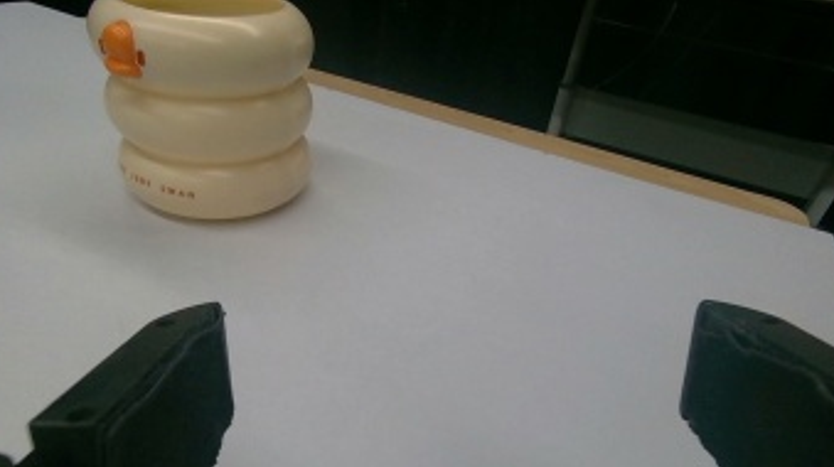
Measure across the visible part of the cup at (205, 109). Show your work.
Real span ~ 9.7 cm
Opposite edges: (107, 109), (311, 109)
Span in the image = 311 - 107 = 204 px
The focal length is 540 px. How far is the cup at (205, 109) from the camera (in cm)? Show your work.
Depth = focal length * real span / span in the image = 540 * 9.7 / 204 = 25.7 cm
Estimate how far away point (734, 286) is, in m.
0.295
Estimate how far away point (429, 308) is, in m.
0.249
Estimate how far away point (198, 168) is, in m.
0.260
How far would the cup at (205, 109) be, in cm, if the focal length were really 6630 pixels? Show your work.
Depth = focal length * real span / span in the image = 6630 * 9.7 / 204 = 315.2 cm
